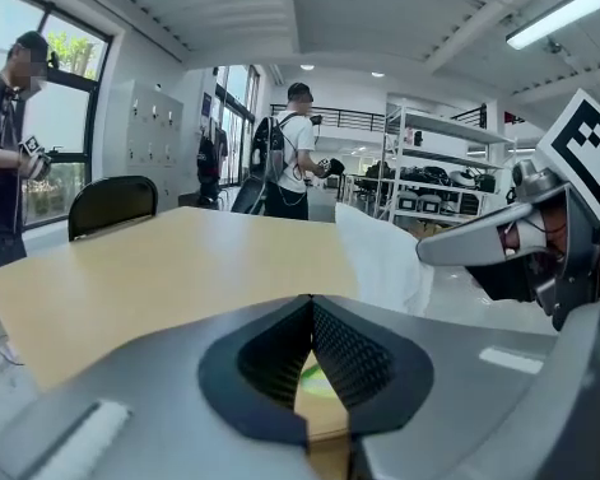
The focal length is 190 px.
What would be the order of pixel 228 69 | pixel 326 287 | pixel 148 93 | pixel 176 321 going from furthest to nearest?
pixel 228 69, pixel 148 93, pixel 326 287, pixel 176 321

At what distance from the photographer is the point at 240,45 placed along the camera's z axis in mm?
1804

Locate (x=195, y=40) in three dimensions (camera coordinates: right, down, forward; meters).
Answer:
(-1.562, -2.714, 1.648)

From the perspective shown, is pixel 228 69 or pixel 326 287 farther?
pixel 228 69

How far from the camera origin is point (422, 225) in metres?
2.096

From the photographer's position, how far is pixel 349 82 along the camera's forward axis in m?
4.344

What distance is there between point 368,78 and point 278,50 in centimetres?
400.0

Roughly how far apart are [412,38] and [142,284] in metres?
3.162

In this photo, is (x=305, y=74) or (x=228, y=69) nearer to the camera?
(x=228, y=69)

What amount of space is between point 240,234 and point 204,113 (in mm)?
3676

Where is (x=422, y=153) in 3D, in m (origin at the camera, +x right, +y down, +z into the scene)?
(1.476, -1.000, 1.899)

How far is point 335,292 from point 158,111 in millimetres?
2534

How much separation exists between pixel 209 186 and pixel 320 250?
294.8 centimetres

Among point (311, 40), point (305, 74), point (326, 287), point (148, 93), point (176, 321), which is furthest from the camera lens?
point (305, 74)

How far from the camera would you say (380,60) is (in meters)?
1.795

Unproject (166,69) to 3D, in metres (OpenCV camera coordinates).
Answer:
(-1.969, -2.293, 1.764)

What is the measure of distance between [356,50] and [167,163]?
2.924 m

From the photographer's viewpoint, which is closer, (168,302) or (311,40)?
(168,302)

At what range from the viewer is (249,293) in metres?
0.404

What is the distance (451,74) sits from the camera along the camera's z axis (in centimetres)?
173.0

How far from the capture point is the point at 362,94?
447.7 centimetres

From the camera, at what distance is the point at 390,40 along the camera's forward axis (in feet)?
4.781

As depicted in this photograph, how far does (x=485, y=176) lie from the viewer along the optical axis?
1.843 metres
